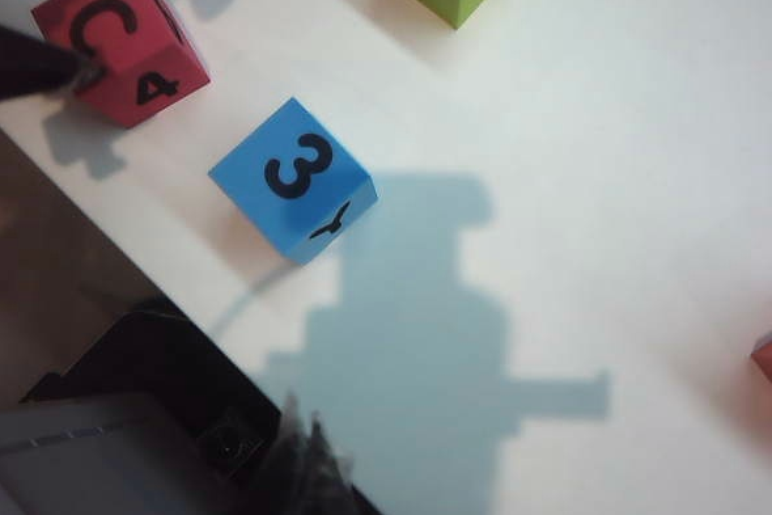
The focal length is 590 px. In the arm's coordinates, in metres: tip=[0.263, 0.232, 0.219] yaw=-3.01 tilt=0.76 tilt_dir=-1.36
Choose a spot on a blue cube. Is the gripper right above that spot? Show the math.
Blue cube: pixel (298, 186)
Spot straight below the gripper: (378, 365)
Gap right in the picture: about -0.030 m
Gap up in the picture: about 0.075 m
Picture right, in the arm's axes = (cos(yaw), sin(yaw)) = (cos(-3.01), sin(-3.01)) = (-0.991, -0.131)
Picture up, in the arm's axes = (-sin(yaw), cos(yaw)) = (0.131, -0.991)
Move = gap right * picture right + gap up * picture up = -0.030 * (-0.991, -0.131) + 0.075 * (0.131, -0.991) = (0.040, -0.070) m
Goal = tip + move = (0.263, 0.232) + (0.040, -0.070) = (0.303, 0.162) m
Distance to move = sqrt(0.040^2 + (-0.070)^2) = 0.081 m
Lined up (within 0.02 m)? 0.081 >= 0.02, so no
